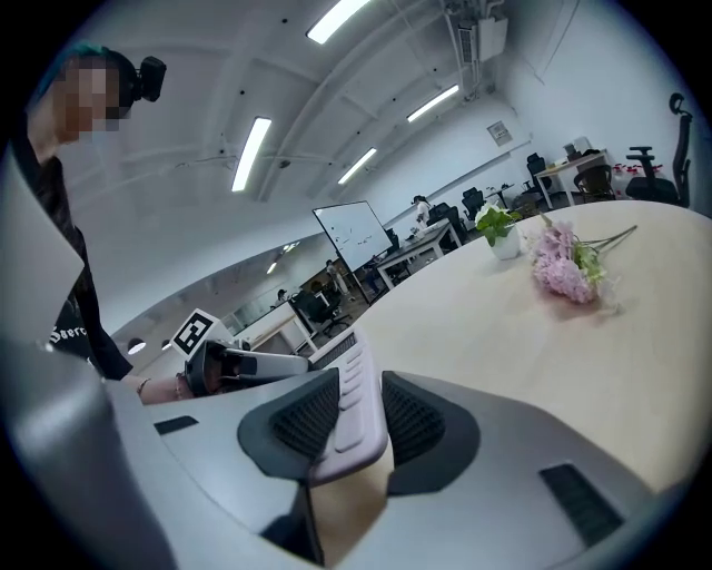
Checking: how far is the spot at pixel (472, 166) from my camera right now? It's 3374 millimeters away.
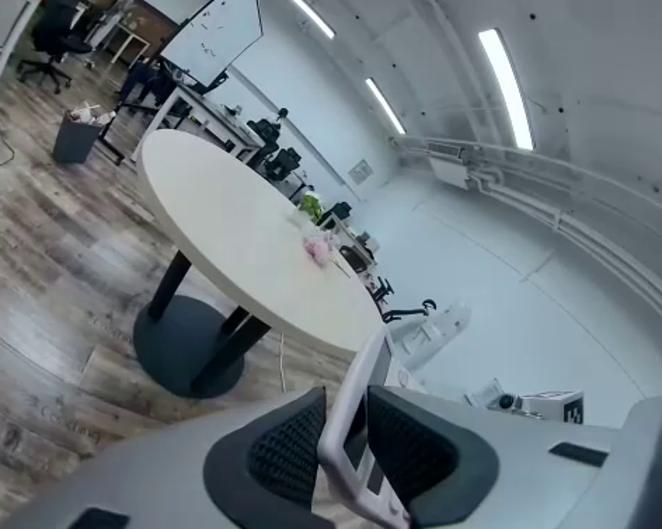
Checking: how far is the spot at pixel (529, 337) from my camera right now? It's 1756 millimeters away.
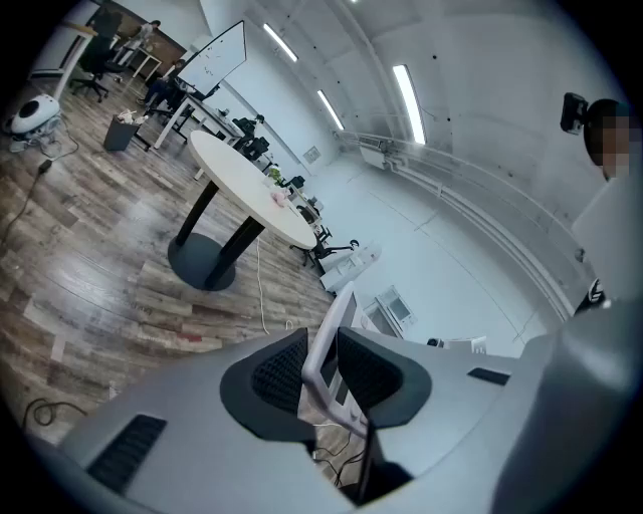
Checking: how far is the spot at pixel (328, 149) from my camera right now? It's 5258 millimeters away.
